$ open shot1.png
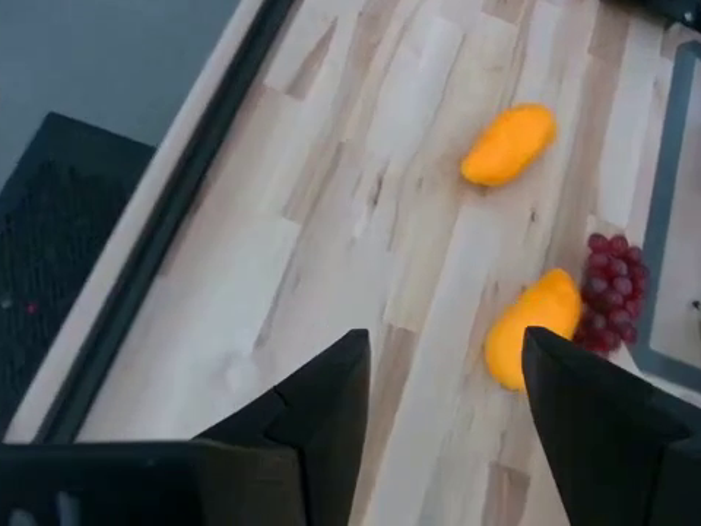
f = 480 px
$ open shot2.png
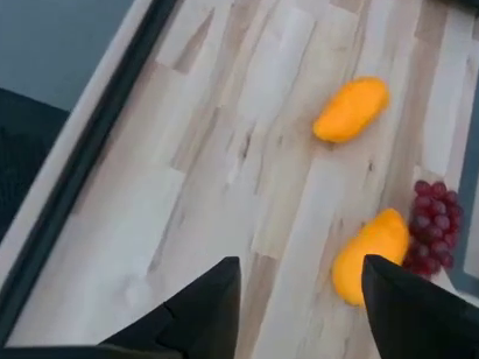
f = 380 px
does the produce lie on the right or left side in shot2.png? right
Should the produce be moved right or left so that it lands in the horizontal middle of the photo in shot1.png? left
